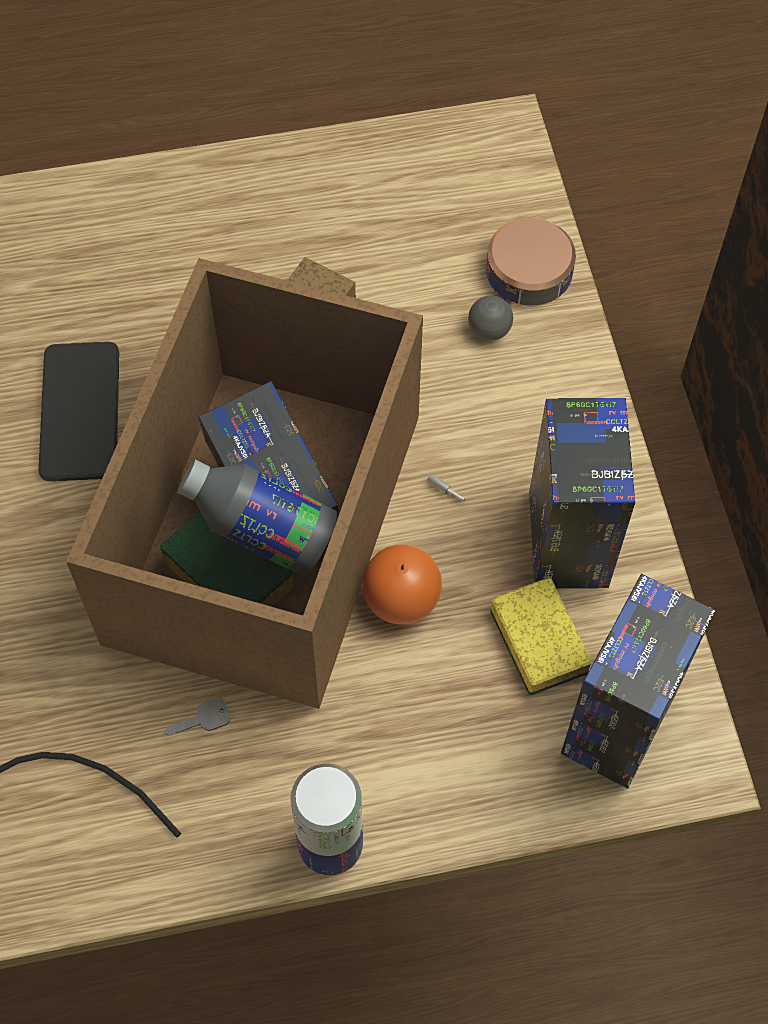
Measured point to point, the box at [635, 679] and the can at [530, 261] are 0.50 meters apart.
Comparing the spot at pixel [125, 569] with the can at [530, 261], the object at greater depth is the can at [530, 261].
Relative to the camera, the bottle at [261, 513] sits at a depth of 1.26 meters.
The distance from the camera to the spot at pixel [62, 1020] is 1.89 meters.
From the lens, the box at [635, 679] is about 1.20 meters away.
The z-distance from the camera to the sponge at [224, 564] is 1.39 meters.
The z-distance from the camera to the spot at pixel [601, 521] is 1.30 meters.
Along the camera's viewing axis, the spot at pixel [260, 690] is 1.37 meters out.
